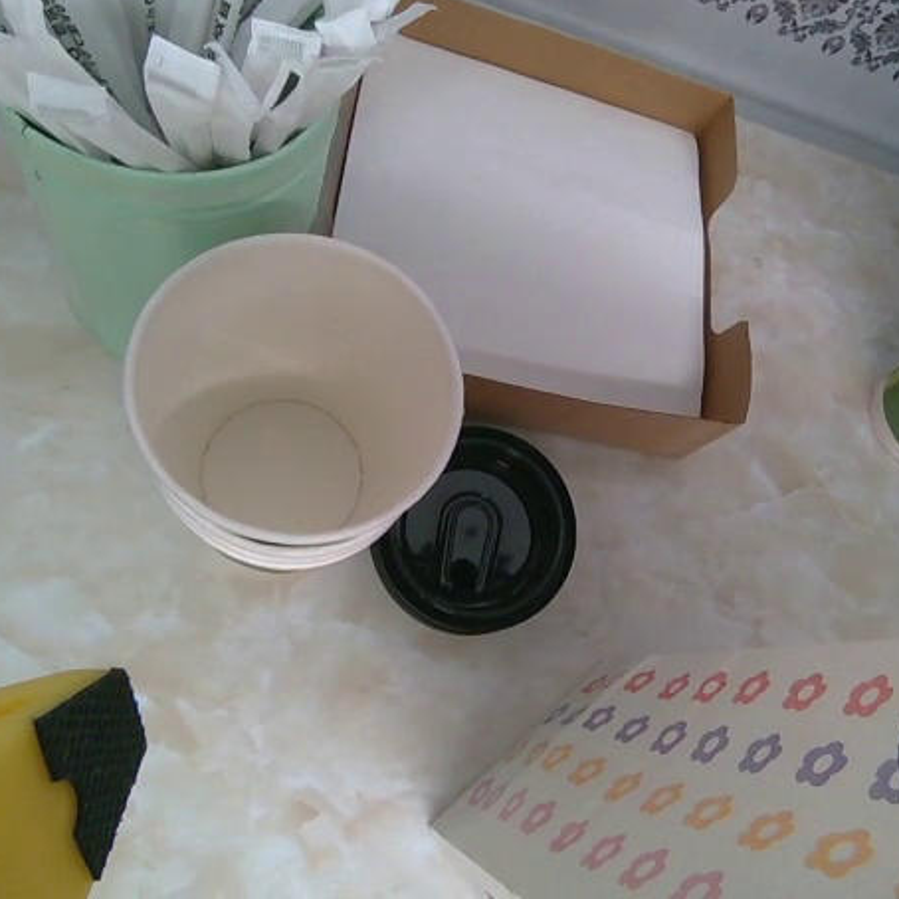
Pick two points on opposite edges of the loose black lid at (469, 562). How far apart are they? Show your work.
Real size ≈ 9.0 cm
Endpoints: (423, 622), (548, 462)
Size in pixels = sqrt((548 - 423)^2 + (622 - 462)^2) = 203 px
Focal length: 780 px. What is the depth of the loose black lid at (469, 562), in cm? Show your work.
Distance from the camera = focal length * real size / size in pixels = 780 * 9.0 / 203 = 34.6 cm
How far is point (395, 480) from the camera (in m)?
0.256
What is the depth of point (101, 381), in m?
0.341
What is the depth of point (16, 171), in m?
0.357
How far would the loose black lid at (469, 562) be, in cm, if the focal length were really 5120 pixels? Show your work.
Distance from the camera = focal length * real size / size in pixels = 5120 * 9.0 / 203 = 227.0 cm
